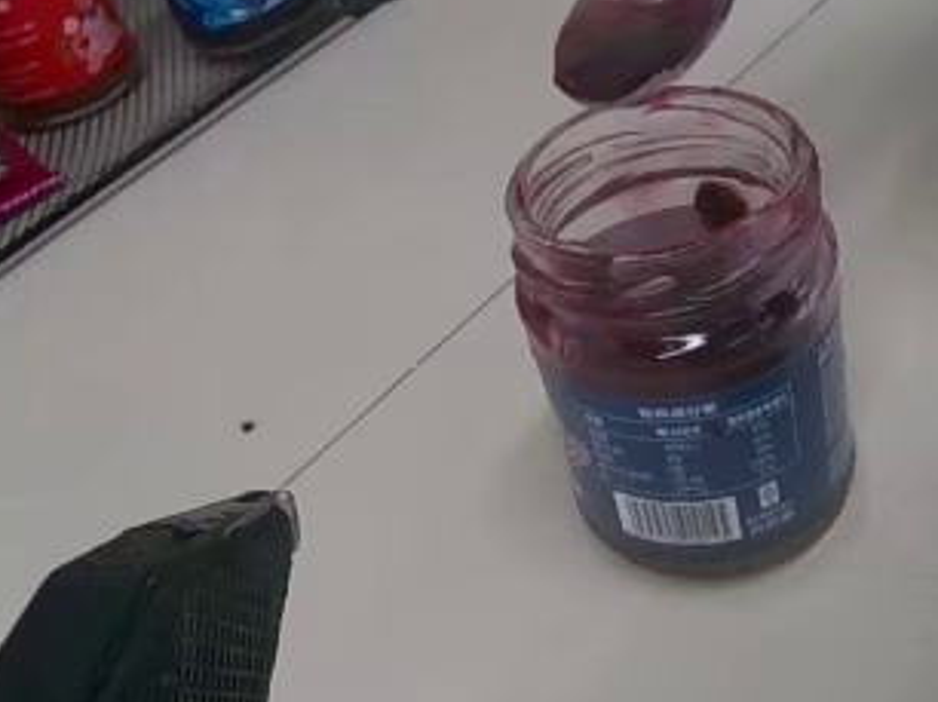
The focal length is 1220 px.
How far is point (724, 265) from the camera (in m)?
0.19
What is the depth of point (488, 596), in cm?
24.8
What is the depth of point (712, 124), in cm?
21.1
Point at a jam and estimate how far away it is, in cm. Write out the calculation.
Location: (724, 188)
Edge pixels: (660, 95), (702, 571)
Size in pixels = sqrt((702 - 660)**2 + (571 - 95)**2) = 478 px
True size ~ 8.8 cm
Depth = focal length * true size / size in pixels = 1220 * 8.8 / 478 = 22.5 cm
